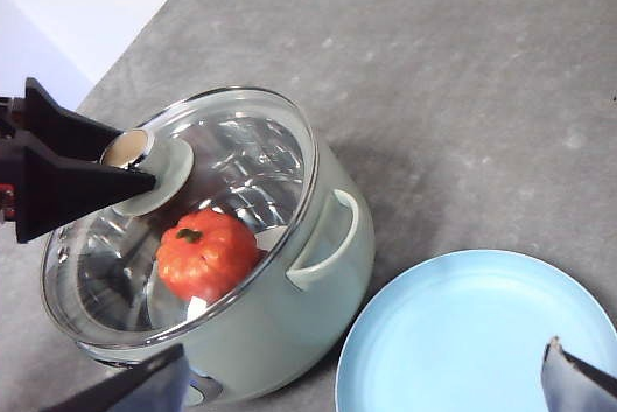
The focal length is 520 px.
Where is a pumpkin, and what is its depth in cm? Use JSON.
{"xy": [204, 253], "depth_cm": 40.3}
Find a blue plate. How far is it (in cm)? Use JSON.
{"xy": [478, 386], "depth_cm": 37.5}
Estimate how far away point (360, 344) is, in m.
0.412
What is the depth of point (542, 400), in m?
0.354
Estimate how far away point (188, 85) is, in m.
0.754
